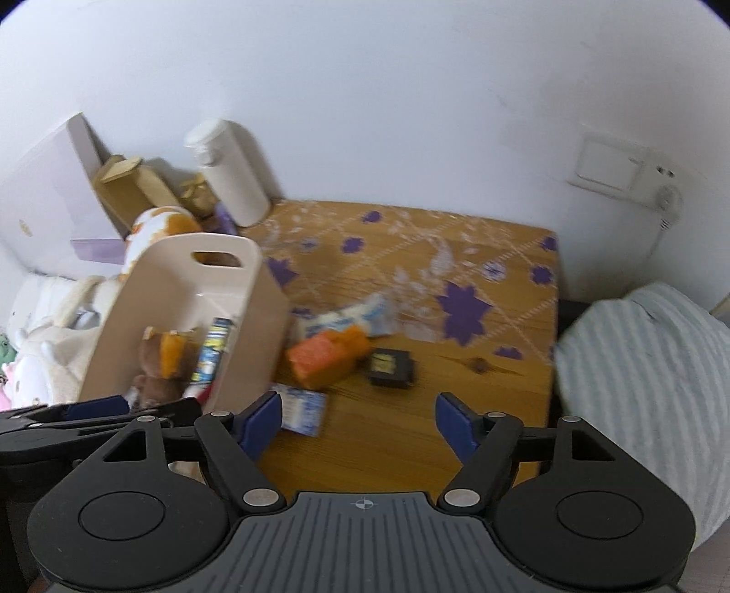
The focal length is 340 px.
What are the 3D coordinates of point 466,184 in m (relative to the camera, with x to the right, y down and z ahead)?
(0.131, -0.171, 0.404)

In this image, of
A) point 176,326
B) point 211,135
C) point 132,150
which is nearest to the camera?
point 211,135

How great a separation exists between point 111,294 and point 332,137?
15.17 inches

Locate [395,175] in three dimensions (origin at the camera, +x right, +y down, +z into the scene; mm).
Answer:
(41, -188, 429)

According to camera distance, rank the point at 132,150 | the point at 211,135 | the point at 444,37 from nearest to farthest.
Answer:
the point at 444,37
the point at 211,135
the point at 132,150

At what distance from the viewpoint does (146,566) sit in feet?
0.107

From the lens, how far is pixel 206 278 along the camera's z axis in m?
0.430

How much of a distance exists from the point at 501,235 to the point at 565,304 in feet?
0.449

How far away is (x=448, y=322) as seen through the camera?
379mm

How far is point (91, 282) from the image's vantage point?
1.303 feet

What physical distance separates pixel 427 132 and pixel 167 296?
1.306ft

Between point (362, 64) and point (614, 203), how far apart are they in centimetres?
35.0

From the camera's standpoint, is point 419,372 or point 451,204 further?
point 451,204

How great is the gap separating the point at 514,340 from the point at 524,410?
8.0 cm

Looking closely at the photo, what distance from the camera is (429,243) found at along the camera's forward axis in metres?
0.435

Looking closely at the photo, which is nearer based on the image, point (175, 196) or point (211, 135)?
point (211, 135)

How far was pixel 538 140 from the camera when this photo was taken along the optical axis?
1.012 ft

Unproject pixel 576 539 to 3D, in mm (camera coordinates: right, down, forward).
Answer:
(35, 37, 39)

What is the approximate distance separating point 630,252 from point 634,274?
55 mm

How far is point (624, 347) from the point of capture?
1.024 ft

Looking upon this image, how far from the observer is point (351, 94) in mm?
332

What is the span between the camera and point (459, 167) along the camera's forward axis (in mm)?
385

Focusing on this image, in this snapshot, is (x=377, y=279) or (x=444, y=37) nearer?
(x=444, y=37)
